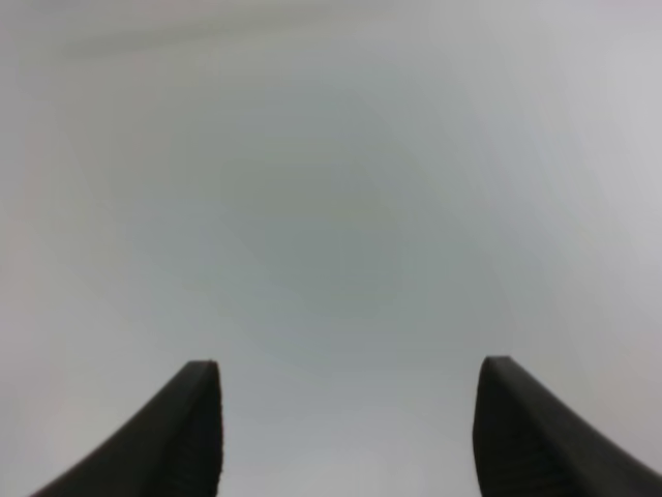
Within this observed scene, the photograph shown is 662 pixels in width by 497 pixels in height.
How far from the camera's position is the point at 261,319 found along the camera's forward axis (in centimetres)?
29.4

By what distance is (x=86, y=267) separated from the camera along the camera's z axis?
294mm

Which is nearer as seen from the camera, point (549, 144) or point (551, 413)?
point (551, 413)

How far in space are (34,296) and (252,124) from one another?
129 mm

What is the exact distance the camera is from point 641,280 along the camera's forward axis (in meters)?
0.295

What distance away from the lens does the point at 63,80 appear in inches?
11.49

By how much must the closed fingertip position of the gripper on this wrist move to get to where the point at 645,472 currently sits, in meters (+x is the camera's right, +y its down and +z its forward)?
(0.037, -0.002, -0.042)

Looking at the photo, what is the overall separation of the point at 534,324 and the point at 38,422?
0.235 metres

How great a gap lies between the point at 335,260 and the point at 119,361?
0.111 meters

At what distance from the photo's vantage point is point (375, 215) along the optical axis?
0.965 feet

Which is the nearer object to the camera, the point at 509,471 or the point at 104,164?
the point at 509,471

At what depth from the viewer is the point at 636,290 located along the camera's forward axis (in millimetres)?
295

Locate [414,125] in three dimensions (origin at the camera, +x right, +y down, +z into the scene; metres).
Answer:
(0.036, -0.059, 0.294)

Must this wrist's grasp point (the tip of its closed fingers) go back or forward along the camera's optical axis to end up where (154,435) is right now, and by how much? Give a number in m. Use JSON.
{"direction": "back", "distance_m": 0.032}

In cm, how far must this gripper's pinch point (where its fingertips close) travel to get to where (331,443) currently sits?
18.1

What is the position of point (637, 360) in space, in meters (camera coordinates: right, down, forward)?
(0.140, 0.050, 0.295)

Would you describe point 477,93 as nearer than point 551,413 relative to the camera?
No

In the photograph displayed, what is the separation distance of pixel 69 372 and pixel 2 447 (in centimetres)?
4.7

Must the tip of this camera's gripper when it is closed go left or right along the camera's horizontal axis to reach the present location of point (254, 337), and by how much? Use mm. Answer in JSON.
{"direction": "left", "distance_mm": 42}

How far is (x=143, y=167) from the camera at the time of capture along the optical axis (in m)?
0.293

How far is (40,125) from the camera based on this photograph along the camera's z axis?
0.958 feet

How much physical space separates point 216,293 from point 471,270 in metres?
0.120

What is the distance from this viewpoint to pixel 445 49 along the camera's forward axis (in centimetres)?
29.4

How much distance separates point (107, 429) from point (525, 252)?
21.2 centimetres

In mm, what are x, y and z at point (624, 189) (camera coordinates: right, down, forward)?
(134, -29, 295)
